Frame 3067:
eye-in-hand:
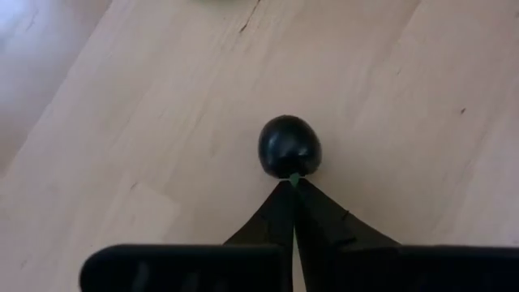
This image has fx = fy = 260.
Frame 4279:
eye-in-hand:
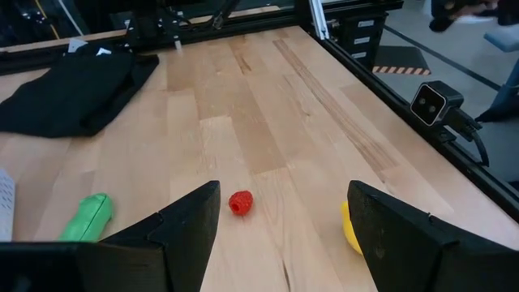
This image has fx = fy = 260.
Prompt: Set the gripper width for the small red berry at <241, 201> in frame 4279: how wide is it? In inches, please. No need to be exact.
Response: 1

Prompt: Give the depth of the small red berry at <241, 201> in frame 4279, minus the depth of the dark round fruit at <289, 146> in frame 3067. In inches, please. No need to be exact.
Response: 7

